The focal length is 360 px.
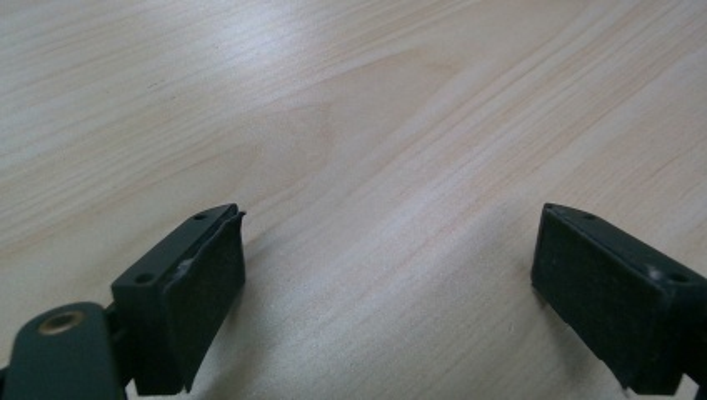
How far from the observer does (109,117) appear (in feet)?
0.458

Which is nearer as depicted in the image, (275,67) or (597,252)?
(597,252)

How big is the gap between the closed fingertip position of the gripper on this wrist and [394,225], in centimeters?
1.1

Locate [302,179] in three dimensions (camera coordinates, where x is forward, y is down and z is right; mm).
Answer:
(130, -8, -18)

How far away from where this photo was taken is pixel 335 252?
119 millimetres

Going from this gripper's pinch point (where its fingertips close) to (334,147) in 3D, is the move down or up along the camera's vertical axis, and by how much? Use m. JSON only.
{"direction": "up", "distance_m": 0.027}

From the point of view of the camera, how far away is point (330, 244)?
12.0 cm

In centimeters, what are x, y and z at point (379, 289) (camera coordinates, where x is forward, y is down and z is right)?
(11.4, 2.8, 0.8)

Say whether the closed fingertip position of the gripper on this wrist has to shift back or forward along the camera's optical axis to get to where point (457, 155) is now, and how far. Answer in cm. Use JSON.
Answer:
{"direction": "forward", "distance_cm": 2.3}

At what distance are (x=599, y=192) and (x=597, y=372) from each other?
62 millimetres

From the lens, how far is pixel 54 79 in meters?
0.147

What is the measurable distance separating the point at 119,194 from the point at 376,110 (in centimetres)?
9.9

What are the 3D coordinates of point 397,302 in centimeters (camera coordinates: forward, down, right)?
(11.3, 3.2, 1.4)

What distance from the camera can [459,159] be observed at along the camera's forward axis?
13.6cm

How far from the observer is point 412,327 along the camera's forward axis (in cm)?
11.0

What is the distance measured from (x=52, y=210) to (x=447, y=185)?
13.7 cm

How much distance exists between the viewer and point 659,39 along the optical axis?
0.544ft

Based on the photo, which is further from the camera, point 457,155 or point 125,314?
point 457,155

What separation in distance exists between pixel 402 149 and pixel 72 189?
4.68 inches

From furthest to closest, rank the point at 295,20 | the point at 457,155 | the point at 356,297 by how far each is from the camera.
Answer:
the point at 295,20
the point at 457,155
the point at 356,297

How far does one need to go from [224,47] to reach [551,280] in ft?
0.499

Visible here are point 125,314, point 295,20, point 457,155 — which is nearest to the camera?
point 125,314

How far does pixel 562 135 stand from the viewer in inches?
5.57

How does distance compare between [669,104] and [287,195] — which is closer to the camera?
[287,195]

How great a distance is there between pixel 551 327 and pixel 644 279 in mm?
54

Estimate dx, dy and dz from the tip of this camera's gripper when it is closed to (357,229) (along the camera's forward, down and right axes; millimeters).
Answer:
(9, 2, -8)

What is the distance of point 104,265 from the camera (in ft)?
0.377
